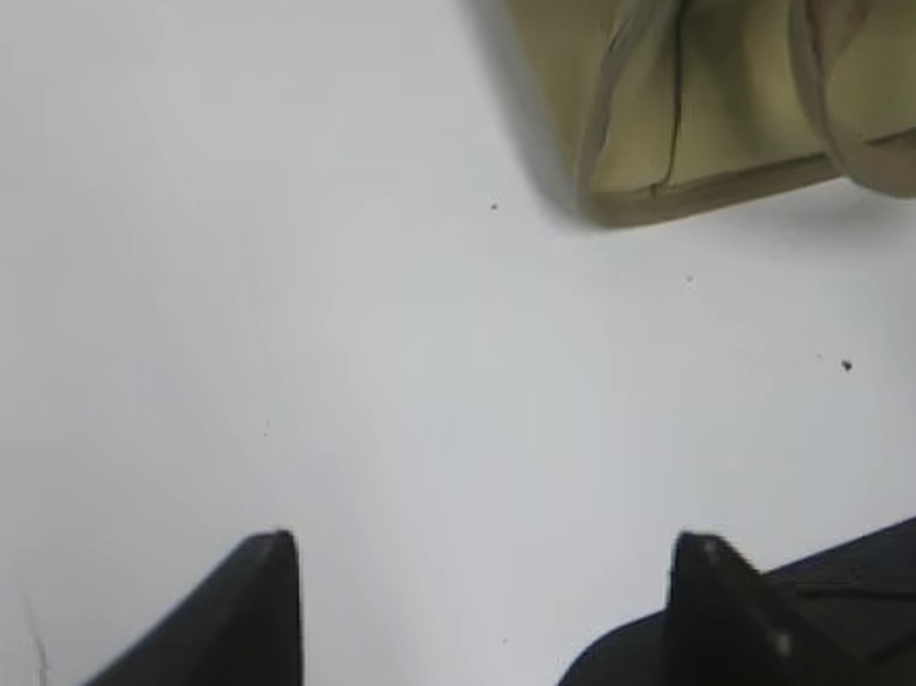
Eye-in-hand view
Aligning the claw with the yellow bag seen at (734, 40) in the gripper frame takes 0.09 m right and 0.04 m up.
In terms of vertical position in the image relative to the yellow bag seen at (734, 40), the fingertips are further down.
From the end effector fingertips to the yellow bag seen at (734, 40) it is 0.29 m.
